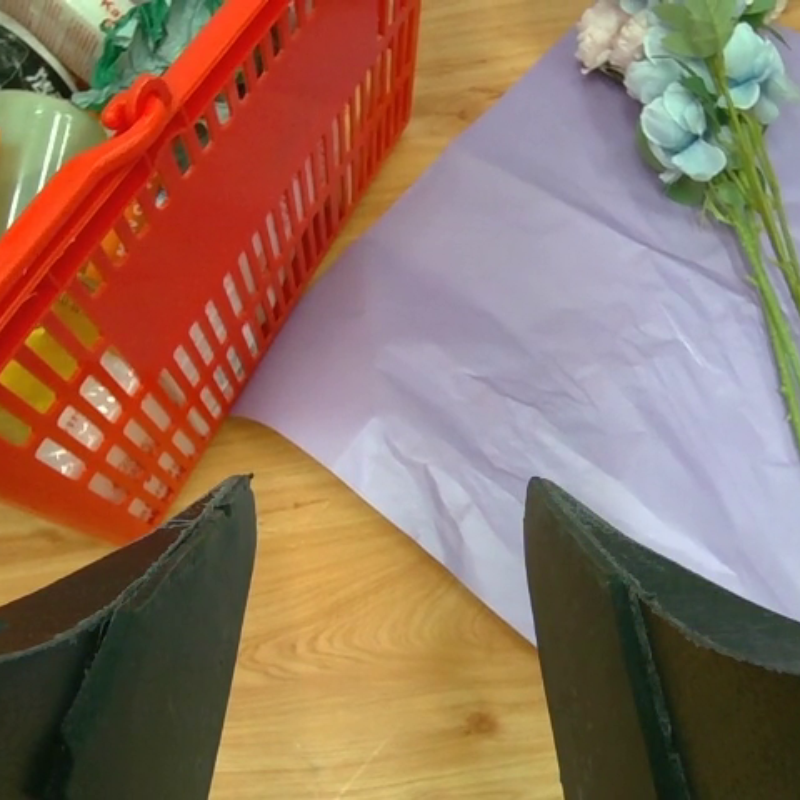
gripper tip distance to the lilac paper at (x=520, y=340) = 33 centimeters
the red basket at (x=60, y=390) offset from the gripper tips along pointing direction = 10 centimeters
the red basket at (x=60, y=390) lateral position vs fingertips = 13 centimeters left
